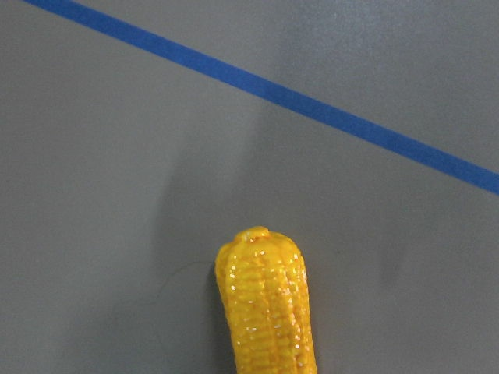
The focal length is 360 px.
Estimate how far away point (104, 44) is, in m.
0.195
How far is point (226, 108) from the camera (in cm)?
19.3
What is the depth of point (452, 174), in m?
0.189
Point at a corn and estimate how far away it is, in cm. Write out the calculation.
Location: (260, 274)
Opposite edges: (224, 308), (308, 297)
Size in the image = √((308 - 224)² + (308 - 297)²) = 85 px
Real size ≈ 3.8 cm
Depth = focal length × real size / size in the image = 360 × 3.8 / 85 = 16.1 cm
